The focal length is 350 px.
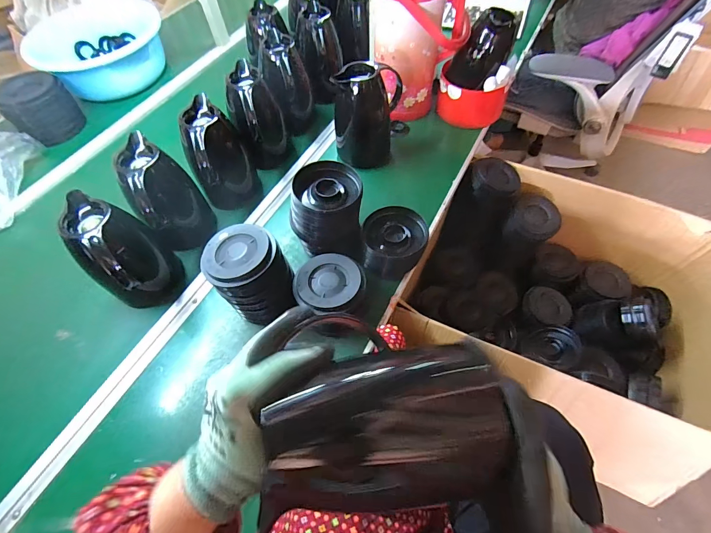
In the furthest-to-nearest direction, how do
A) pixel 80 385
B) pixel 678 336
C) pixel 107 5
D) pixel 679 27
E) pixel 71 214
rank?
pixel 107 5 > pixel 679 27 > pixel 678 336 > pixel 80 385 > pixel 71 214

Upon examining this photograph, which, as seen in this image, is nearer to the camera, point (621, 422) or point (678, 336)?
point (621, 422)

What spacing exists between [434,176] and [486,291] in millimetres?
356

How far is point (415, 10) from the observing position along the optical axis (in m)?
0.725

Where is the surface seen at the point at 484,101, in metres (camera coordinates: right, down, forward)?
(0.316, -0.406, 0.855)

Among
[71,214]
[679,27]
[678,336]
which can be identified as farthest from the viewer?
[679,27]

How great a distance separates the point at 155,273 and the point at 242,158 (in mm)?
300

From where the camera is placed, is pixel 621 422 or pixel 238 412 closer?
pixel 238 412

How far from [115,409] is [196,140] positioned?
485mm

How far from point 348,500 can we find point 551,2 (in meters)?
1.636

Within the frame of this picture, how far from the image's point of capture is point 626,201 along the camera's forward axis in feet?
2.805

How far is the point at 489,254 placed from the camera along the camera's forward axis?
36.69 inches

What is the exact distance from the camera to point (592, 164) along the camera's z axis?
1744mm

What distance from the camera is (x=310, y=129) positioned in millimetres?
902

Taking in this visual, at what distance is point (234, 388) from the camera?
0.250 meters

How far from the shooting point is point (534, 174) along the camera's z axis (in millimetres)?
981

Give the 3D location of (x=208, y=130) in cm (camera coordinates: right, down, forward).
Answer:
(-28.1, -26.1, 66.8)

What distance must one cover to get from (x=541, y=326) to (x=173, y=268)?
85.5cm

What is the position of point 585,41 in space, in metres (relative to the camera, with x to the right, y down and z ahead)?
(0.745, -0.729, 1.129)

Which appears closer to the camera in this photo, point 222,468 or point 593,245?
point 222,468

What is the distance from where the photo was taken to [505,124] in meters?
1.749

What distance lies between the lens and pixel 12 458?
0.543m

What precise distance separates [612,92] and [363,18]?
0.841 meters
